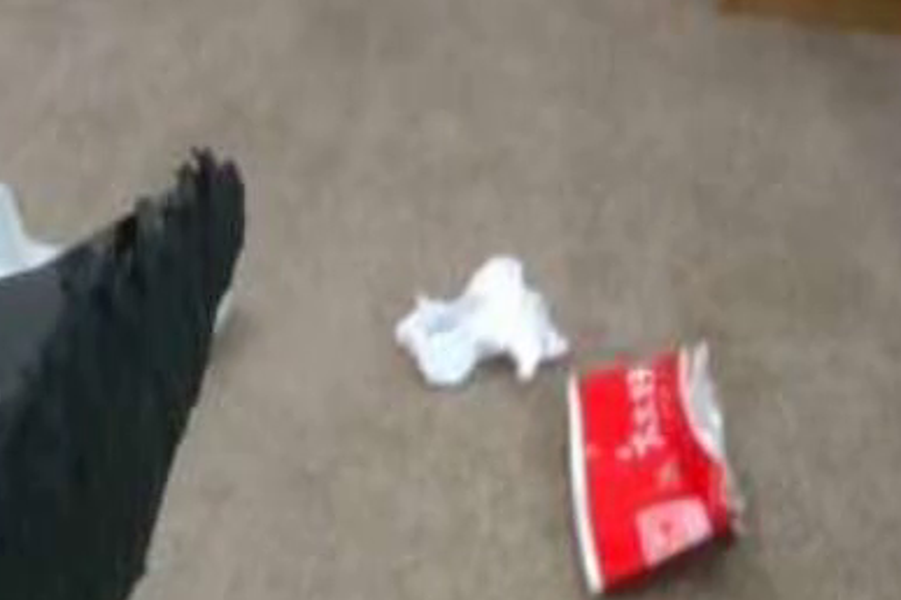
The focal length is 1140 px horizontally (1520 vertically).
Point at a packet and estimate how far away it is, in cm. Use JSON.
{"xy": [648, 473], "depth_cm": 64.7}
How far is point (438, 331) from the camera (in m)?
0.763
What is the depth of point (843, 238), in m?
0.967
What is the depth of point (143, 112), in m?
0.969
